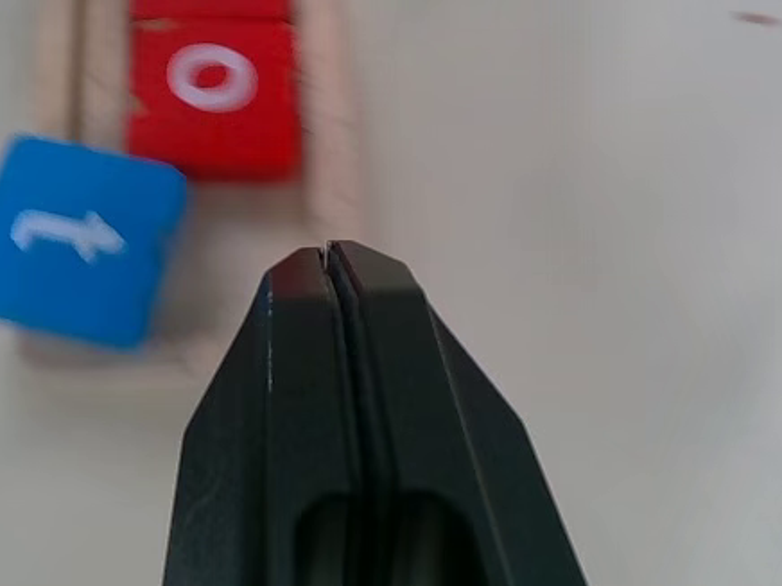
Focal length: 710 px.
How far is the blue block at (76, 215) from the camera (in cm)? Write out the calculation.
Real span ≈ 3.1 cm
Edge pixels: (42, 330), (96, 150)
Span in the image = √((96 - 42)² + (330 - 150)²) = 188 px
Depth = focal length · real span / span in the image = 710 · 3.1 / 188 = 11.7 cm
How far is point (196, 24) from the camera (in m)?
0.133
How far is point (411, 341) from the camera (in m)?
0.070
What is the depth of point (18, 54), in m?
0.140
